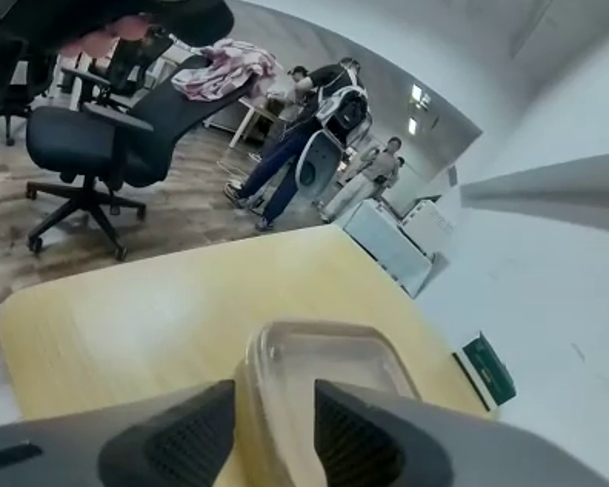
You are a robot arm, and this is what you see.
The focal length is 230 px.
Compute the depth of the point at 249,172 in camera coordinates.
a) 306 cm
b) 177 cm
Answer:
a) 306 cm
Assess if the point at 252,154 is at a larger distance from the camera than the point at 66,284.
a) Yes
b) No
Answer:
a) Yes
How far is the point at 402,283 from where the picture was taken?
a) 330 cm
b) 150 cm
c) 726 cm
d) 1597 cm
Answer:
b) 150 cm
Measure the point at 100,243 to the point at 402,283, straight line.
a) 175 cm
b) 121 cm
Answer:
a) 175 cm
